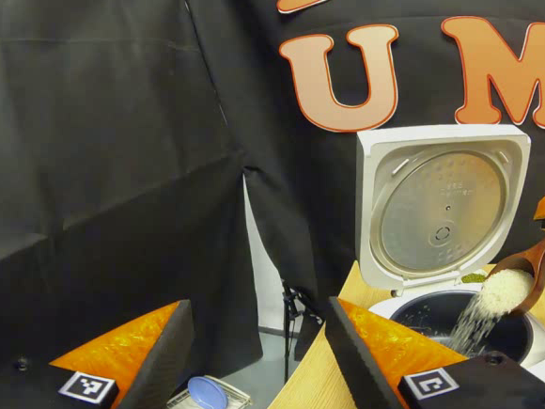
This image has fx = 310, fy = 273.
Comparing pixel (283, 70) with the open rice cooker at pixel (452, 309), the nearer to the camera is the open rice cooker at pixel (452, 309).
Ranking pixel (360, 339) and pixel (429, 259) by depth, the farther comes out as pixel (429, 259).
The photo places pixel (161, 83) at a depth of 66.4 centimeters.
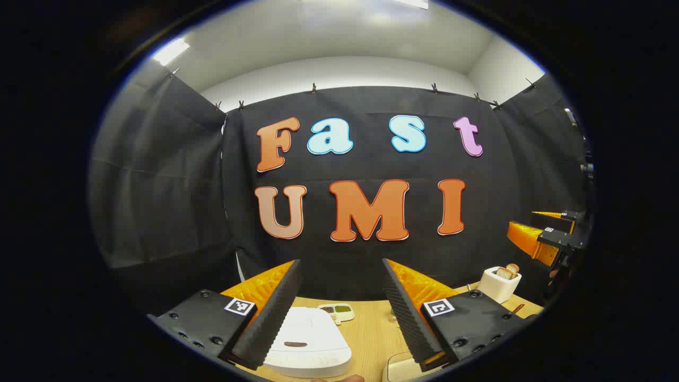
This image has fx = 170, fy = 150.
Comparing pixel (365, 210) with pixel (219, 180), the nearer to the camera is pixel (365, 210).
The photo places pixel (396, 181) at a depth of 70.0 centimeters.
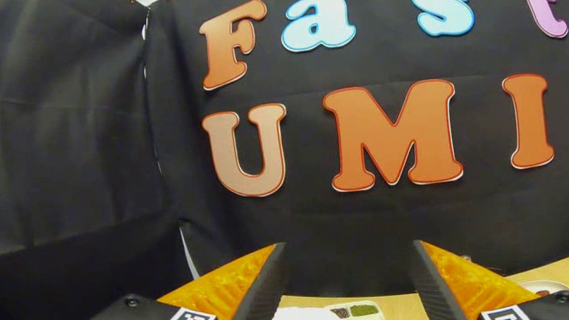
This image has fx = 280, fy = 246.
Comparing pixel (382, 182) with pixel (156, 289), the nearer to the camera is pixel (382, 182).
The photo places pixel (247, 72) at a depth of 85.9 centimeters.
